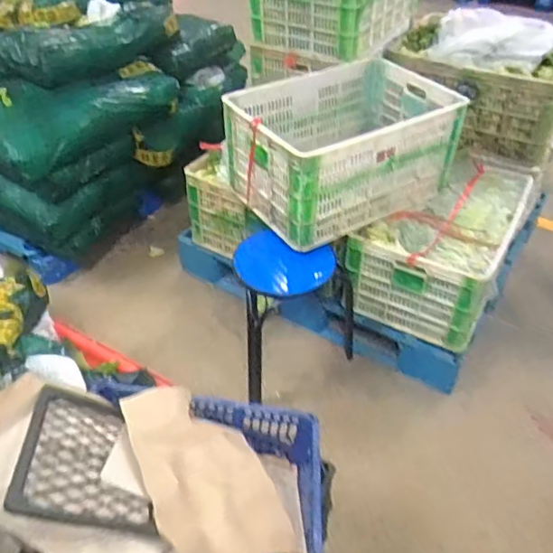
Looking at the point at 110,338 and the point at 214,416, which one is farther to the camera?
the point at 110,338

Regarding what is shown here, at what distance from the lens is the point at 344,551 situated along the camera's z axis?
1369 mm

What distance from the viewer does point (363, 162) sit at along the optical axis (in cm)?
145.7

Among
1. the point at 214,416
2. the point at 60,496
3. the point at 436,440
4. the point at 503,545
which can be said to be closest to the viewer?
the point at 60,496

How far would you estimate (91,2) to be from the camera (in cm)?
185.6

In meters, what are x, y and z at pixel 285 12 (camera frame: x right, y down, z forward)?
(0.031, -0.862, 1.757)

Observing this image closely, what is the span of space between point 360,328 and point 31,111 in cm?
124.4

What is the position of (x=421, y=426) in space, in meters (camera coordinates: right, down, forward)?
(0.442, 0.456, 1.641)

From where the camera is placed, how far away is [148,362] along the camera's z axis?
5.775 feet

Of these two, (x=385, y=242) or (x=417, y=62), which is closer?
(x=385, y=242)

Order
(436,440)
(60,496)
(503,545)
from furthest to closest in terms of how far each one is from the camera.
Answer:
(436,440) > (503,545) > (60,496)

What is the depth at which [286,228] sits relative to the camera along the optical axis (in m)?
1.520

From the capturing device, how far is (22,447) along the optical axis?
85.9 cm

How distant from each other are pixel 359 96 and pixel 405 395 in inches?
39.78

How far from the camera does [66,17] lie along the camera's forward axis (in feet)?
6.010

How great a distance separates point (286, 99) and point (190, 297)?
81.7cm

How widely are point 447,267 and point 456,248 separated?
0.293ft

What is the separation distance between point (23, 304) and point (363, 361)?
3.439ft

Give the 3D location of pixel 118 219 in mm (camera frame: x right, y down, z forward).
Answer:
(-639, -232, 2181)

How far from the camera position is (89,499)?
0.838 metres

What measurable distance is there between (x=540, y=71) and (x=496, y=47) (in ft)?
0.540

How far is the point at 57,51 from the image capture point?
5.480 ft

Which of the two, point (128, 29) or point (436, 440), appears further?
point (128, 29)
